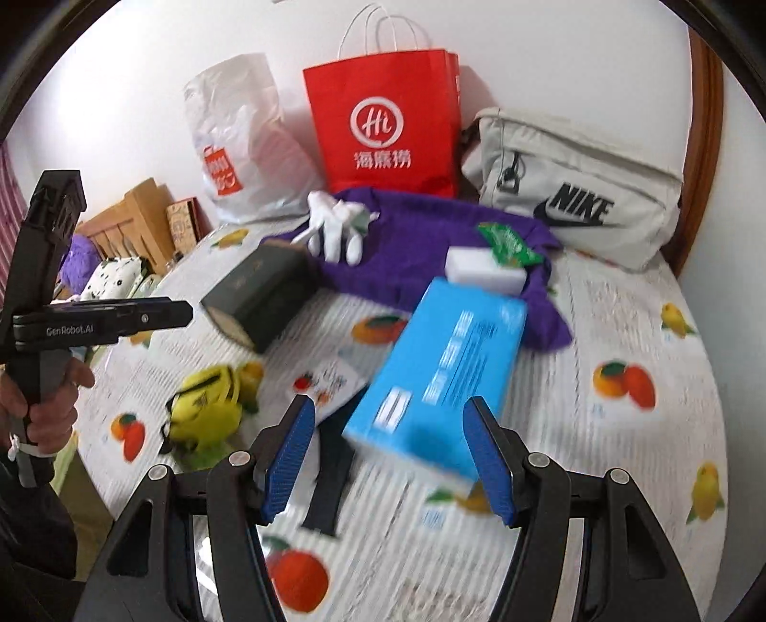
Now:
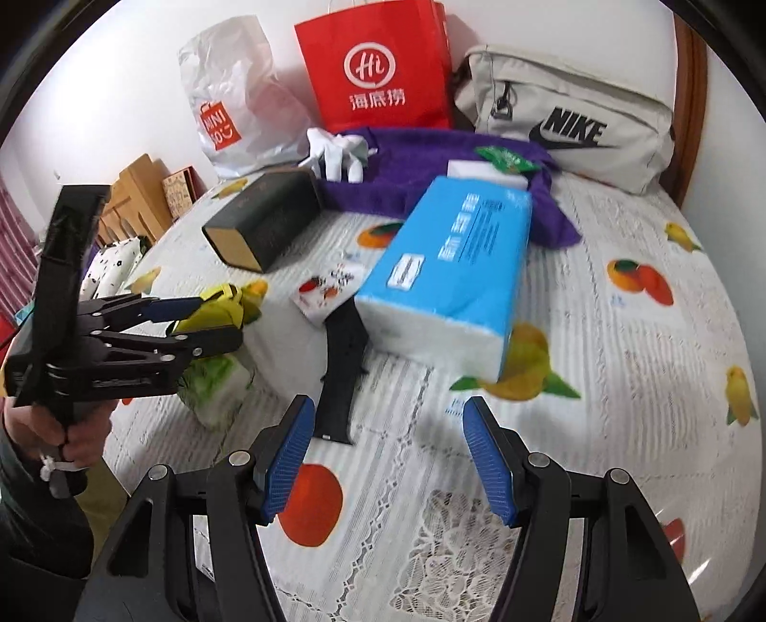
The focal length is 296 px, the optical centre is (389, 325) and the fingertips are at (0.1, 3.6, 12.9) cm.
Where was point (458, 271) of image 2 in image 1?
[441, 416]
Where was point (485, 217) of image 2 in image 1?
[475, 347]
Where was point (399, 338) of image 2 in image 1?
[383, 461]
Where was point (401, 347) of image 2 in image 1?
[385, 462]
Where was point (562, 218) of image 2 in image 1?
[555, 320]
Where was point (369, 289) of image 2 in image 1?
[356, 423]
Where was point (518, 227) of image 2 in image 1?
[507, 355]
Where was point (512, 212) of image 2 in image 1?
[504, 338]
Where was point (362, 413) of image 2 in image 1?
[348, 514]
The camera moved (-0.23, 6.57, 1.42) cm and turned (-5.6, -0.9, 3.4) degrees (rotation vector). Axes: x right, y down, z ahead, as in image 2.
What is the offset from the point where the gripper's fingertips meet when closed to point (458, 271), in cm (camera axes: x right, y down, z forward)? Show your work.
Match in image 1: (441, 416)
Lens distortion: small
Without the rotation = (441, 416) rotated by (5.6, 0.9, -3.4) degrees = (449, 382)
Parallax in y = 382 - 271 = 111 px
Pixels from centre = 382 - 325 = 57 px
Depth = (focal length * move down - pixels from centre * move ahead) / parallax = (296 * 6.57 - 57 * 1.42) / 111 = (1944.72 - 80.94) / 111 = 1863.78 / 111 = 16.8 cm
Right of the camera: about 4.1 cm
Down from the camera: about -3.2 cm
Offset = (right, down, depth) - fingertips = (4.1, -3.2, 16.8) - (0.1, 3.6, 12.9) = (4.0, -6.8, 3.9) cm
Between the fingers? no
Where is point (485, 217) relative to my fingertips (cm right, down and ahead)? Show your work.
Match in image 1: (475, 347)
Lens distortion: too large to triangulate
Depth: about 18.6 cm
Right of the camera: about 6.6 cm
Down from the camera: about -7.4 cm
Offset = (right, down, depth) - fingertips = (6.6, -7.4, 18.6) - (0.1, 3.6, 12.9) = (6.5, -11.0, 5.7) cm
Between the fingers? no
